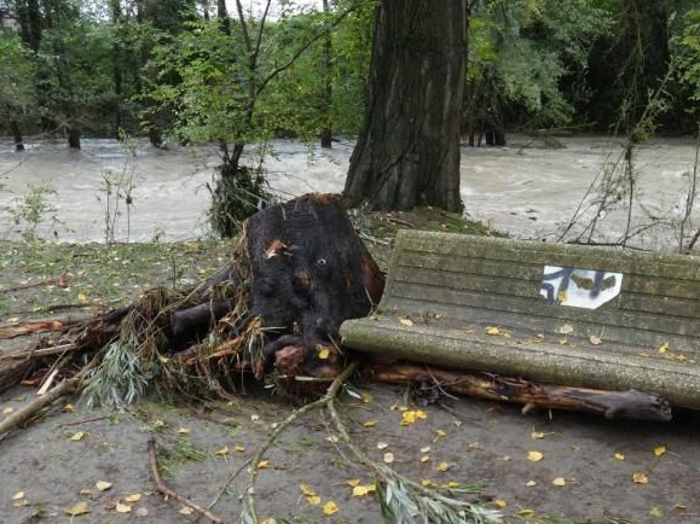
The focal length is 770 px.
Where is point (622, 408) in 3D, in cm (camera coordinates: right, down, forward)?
(124, 67, 341)

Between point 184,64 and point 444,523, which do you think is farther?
point 184,64

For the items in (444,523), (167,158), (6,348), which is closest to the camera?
(444,523)

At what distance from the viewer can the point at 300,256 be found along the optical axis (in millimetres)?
4492

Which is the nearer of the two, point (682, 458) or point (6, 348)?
point (682, 458)

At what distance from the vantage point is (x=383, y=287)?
4660 millimetres

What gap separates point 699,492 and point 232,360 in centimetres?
243

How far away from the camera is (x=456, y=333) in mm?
4099

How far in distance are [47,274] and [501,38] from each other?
36.0 ft

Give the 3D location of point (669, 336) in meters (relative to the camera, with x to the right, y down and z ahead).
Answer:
(1.61, 0.37, 3.79)

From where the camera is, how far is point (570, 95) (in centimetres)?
2315

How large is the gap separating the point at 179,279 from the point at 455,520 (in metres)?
4.04

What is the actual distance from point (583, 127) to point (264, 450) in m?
22.0

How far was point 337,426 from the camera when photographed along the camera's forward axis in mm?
3643

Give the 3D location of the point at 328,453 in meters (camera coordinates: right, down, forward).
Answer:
(-0.10, 0.88, 3.56)

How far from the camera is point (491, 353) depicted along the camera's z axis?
12.6 feet

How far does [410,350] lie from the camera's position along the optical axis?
4.07 metres

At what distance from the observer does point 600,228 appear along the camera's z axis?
1183 centimetres

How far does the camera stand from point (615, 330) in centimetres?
392

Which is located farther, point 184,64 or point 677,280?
point 184,64

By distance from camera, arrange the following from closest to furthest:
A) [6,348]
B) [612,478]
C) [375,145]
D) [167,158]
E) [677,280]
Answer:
[612,478] → [677,280] → [6,348] → [375,145] → [167,158]

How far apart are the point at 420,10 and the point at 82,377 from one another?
4374 mm

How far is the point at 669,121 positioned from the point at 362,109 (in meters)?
16.0
